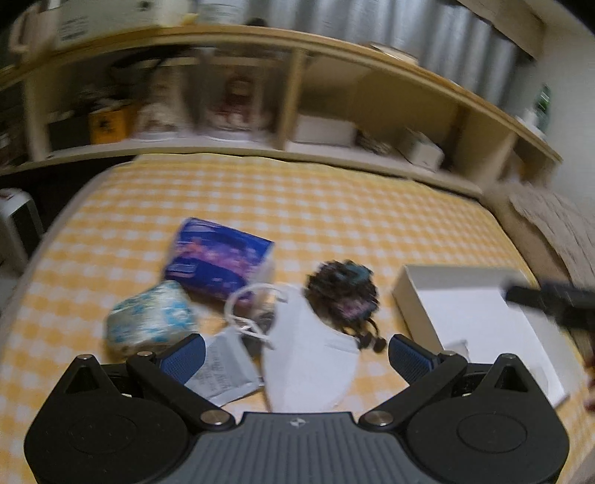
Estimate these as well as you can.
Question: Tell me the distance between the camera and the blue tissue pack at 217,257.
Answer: ~29.6 centimeters.

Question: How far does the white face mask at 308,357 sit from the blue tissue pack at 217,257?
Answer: ~14.6 centimeters.

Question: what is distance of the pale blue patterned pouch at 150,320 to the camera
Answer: ~22.4 centimeters.

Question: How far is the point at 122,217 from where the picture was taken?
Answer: ~36.7 centimeters.

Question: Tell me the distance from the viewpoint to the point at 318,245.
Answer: ~42.4 centimeters.

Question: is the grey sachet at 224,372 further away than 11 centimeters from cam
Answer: Yes.

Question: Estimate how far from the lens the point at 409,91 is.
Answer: ~71.4 centimeters.

